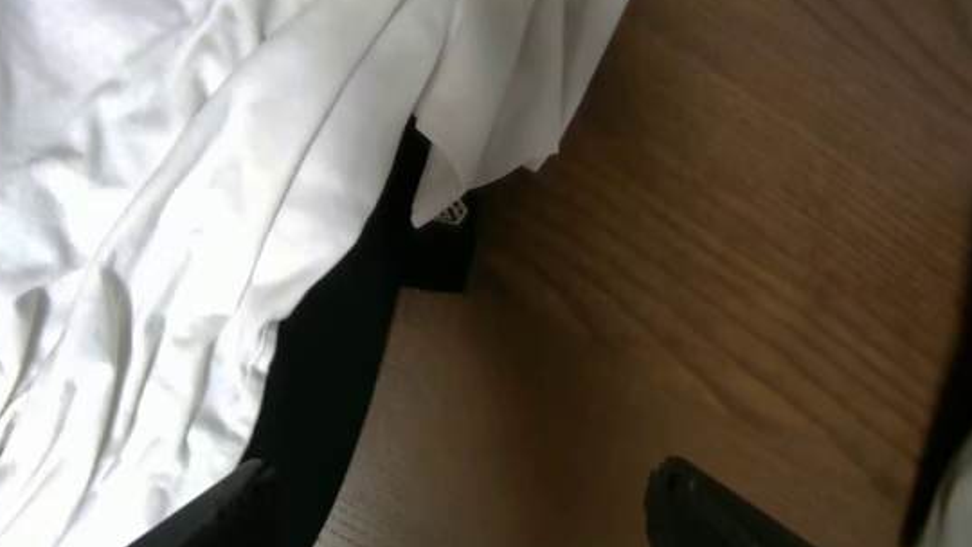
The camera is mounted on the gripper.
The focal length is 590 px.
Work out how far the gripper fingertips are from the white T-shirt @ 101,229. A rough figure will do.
About 18 centimetres
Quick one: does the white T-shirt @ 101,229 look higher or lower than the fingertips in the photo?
Higher
